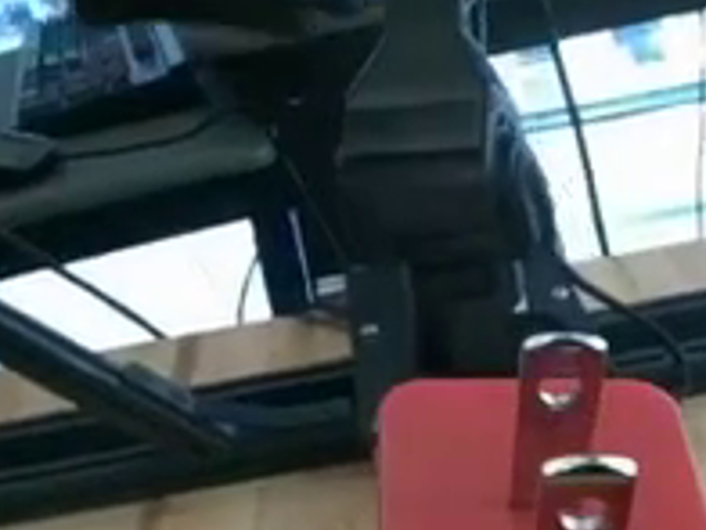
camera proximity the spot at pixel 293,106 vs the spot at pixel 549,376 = spot at pixel 549,376
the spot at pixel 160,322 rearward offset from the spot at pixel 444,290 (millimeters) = 355
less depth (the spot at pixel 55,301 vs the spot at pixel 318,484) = spot at pixel 318,484
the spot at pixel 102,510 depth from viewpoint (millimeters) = 575
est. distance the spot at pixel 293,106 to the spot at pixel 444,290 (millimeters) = 363
